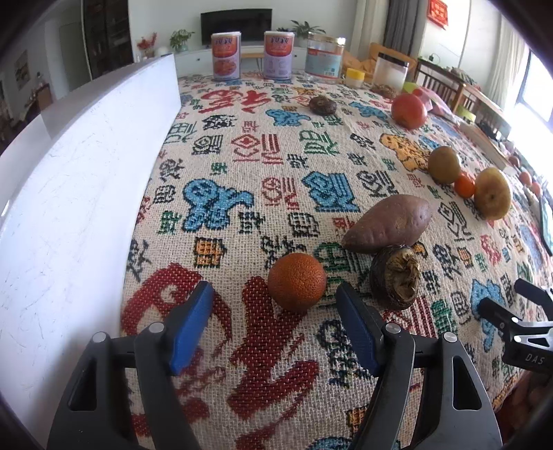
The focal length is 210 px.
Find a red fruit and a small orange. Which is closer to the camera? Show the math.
Red fruit: pixel (410, 113), depth ~ 26.0 cm
Small orange: pixel (296, 280), depth ~ 10.5 cm
Depths: 10.5 < 26.0
Closer: small orange
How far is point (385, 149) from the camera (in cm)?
23.4
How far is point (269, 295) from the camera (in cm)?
12.4
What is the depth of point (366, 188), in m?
0.186
